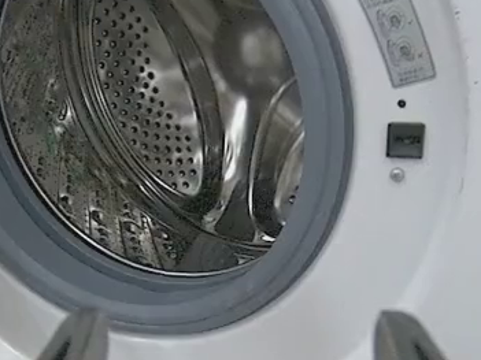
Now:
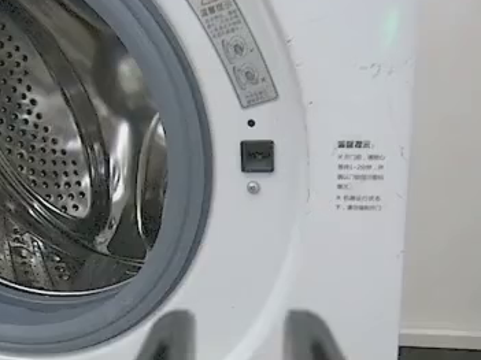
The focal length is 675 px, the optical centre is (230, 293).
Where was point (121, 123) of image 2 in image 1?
[239, 100]
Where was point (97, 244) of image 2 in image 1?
[205, 223]
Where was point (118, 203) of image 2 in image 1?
[229, 182]
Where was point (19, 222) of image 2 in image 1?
[130, 197]
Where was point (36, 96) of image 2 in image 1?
[153, 69]
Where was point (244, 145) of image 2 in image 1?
[391, 128]
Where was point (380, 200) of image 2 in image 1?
out of view
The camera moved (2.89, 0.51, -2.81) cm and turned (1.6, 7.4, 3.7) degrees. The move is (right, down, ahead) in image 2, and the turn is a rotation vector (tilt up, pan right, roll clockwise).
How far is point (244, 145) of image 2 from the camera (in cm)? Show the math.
Match in image 1: (391, 128)
Lens distortion: small
Corrected for the turn = (391, 128) rotated by (-1.6, -7.4, -3.7) degrees = (290, 144)
Disparity in x = 290 − 244 = 46 px
Pixels from centre = 290 − 230 = 60 px
Depth = (focal length × move right − pixels from centre × move ahead) / disparity = (675 × 2.89 − 60 × (-2.81)) / 46 = (1950.75 − (-168.6)) / 46 = 2119.35 / 46 = 46.1 cm
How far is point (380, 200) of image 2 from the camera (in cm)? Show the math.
Match in image 1: out of view, so can't triangulate
Depth ≈ 43.3 cm
